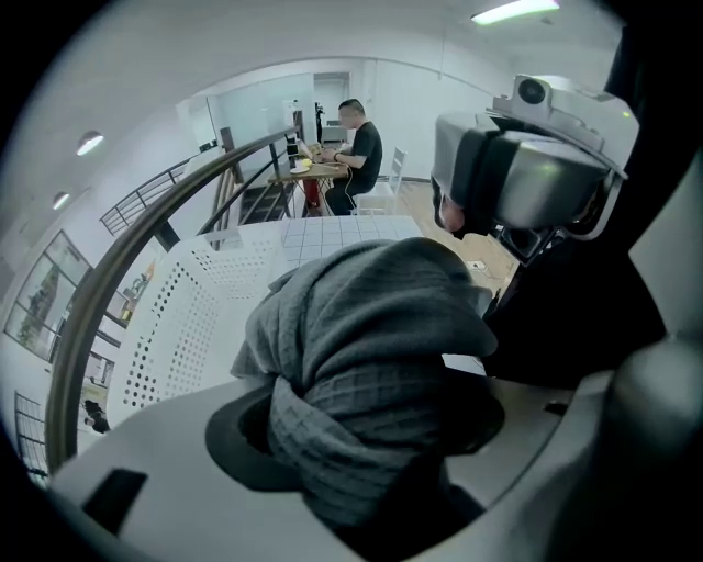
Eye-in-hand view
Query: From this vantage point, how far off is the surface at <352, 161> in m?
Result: Around 1.21 meters.
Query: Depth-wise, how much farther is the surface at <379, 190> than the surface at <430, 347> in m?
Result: Around 1.54 meters.
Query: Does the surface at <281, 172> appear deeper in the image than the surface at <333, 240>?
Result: Yes.
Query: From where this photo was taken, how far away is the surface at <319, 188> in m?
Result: Around 2.11 meters.
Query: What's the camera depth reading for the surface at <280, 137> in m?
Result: Around 1.30 meters.
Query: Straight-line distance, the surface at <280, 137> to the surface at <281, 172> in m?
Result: Around 0.64 meters.
